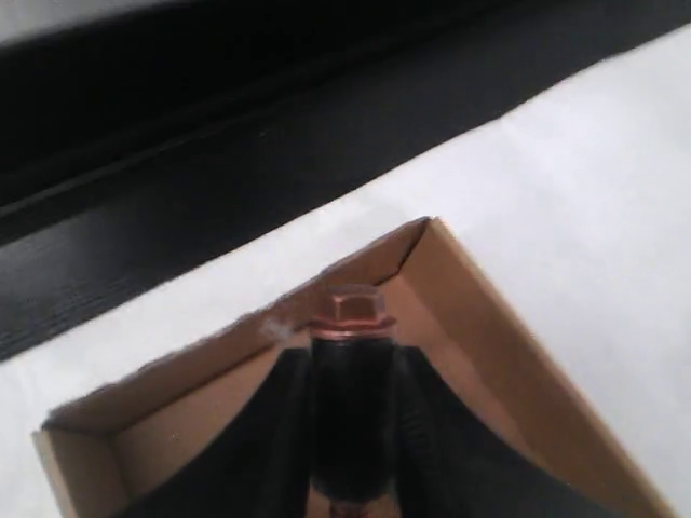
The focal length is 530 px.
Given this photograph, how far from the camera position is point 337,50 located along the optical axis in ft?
0.989

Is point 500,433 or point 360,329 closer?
point 360,329

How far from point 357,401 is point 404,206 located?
163 mm

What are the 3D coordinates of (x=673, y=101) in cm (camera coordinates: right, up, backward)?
(18.9, 7.8, -31.2)

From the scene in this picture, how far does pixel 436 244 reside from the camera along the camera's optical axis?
0.199 metres

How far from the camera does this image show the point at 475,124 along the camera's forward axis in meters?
0.293

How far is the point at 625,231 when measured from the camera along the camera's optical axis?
26.8 centimetres

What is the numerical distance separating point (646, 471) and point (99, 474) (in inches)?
8.12

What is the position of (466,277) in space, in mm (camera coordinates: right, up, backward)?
(43, -15, -190)

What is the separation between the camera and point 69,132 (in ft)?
0.845

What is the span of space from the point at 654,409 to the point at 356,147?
7.13 inches

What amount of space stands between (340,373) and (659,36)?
1.146 ft

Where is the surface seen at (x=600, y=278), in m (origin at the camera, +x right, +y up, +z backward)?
(0.121, -0.020, -0.255)

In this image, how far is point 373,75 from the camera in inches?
11.94

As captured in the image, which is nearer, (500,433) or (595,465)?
(595,465)

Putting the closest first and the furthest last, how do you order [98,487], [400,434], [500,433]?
1. [400,434]
2. [98,487]
3. [500,433]

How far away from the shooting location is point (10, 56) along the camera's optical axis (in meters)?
0.218

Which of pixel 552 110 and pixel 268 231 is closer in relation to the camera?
pixel 268 231

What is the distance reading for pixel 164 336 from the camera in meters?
0.218

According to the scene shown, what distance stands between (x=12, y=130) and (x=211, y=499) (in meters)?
0.241

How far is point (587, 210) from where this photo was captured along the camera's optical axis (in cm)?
27.1

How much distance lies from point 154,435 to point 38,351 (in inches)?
2.32

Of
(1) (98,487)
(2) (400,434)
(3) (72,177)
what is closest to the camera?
(2) (400,434)
